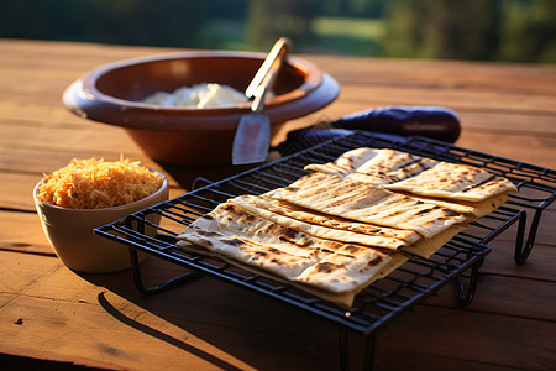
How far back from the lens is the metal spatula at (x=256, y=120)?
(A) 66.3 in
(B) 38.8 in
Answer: B
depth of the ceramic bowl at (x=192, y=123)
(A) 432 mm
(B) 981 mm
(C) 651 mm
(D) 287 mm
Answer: B
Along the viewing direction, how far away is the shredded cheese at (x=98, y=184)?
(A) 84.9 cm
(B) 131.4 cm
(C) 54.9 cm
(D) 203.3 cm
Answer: A
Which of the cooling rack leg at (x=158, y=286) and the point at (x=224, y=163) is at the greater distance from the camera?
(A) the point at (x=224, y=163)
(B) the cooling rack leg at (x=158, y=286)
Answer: A
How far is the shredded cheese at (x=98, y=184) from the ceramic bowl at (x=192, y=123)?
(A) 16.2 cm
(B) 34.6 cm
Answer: A
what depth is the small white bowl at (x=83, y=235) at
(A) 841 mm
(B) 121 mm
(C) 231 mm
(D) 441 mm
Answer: A
